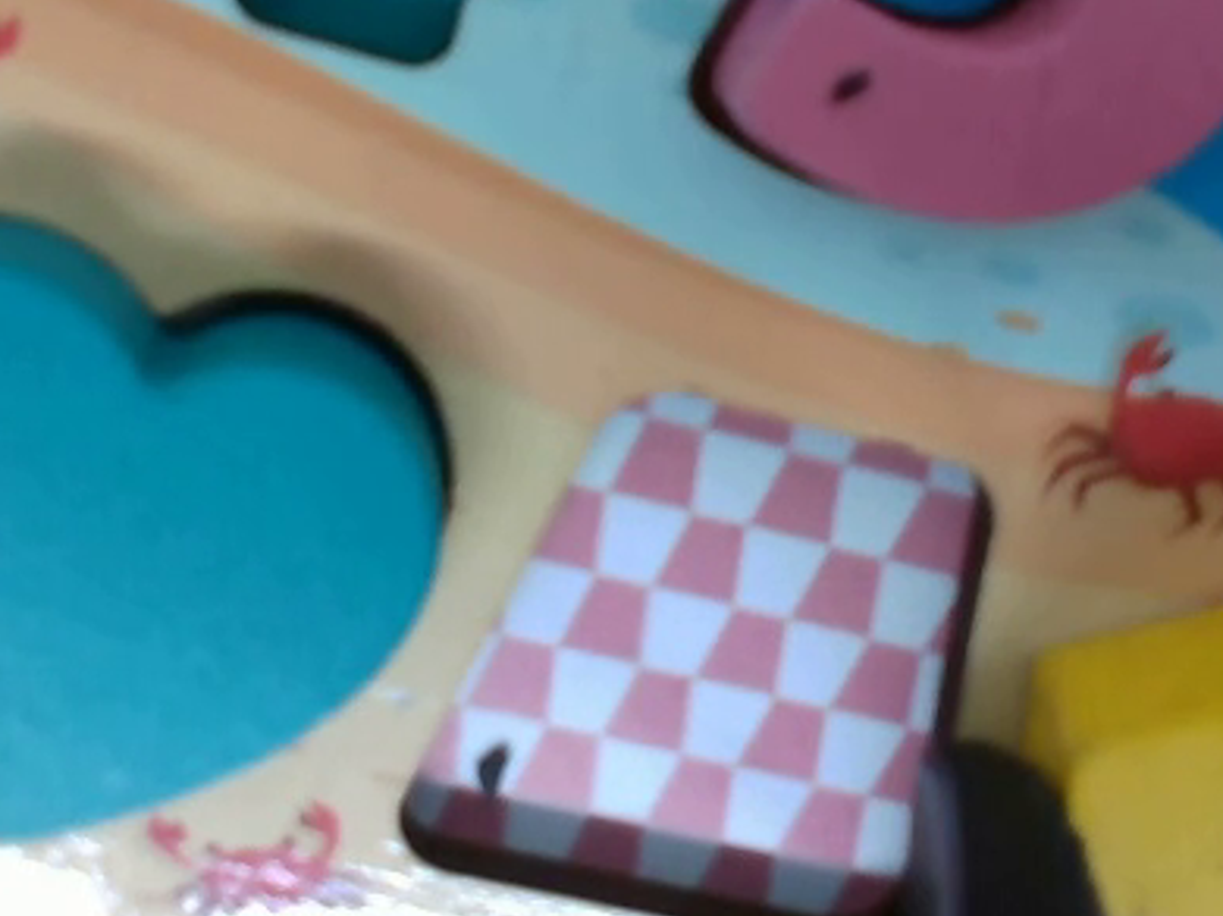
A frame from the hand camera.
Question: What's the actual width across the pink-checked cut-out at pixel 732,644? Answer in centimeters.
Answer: The true width of the pink-checked cut-out at pixel 732,644 is 2.8 cm.

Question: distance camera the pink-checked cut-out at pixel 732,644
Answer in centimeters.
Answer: From the viewpoint of this photo, the pink-checked cut-out at pixel 732,644 is 11.2 cm away.

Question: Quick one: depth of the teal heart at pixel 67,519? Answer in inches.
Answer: Seen from the camera, the teal heart at pixel 67,519 lies at a depth of 3.7 in.

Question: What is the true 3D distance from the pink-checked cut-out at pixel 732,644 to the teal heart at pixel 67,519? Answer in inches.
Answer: The straight-line distance between the pink-checked cut-out at pixel 732,644 and the teal heart at pixel 67,519 is 1.6 in.

